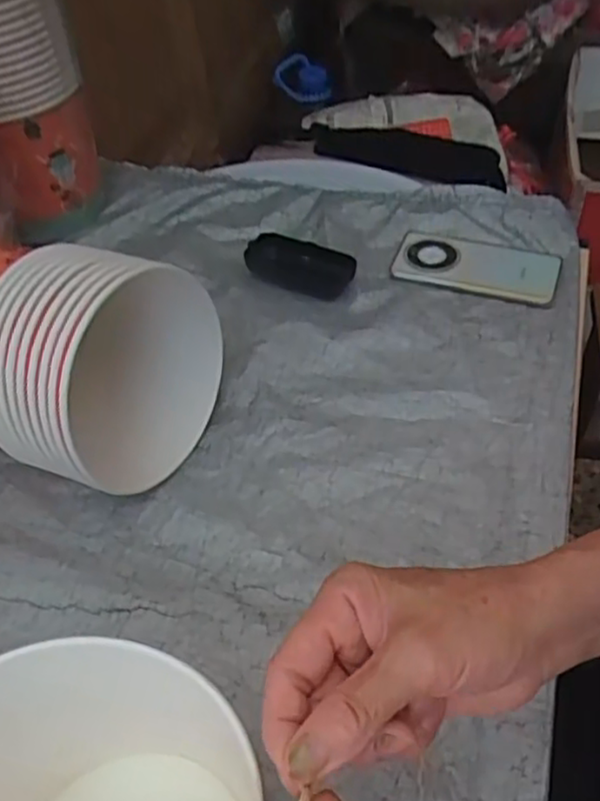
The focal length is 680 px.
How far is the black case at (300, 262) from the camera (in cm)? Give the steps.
Opposite edges: (245, 250), (351, 281)
Actual size across the view: about 11.0 cm
Size in pixels = sqrt((351 - 245)^2 + (281 - 250)^2) = 110 px
Depth = focal length * actual size / size in pixels = 680 * 11.0 / 110 = 68.0 cm
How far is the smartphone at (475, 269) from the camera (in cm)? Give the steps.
Opposite edges: (396, 254), (557, 282)
Actual size across the view: about 16.5 cm
Size in pixels = sqrt((557 - 396)^2 + (282 - 254)^2) = 163 px
Depth = focal length * actual size / size in pixels = 680 * 16.5 / 163 = 68.8 cm
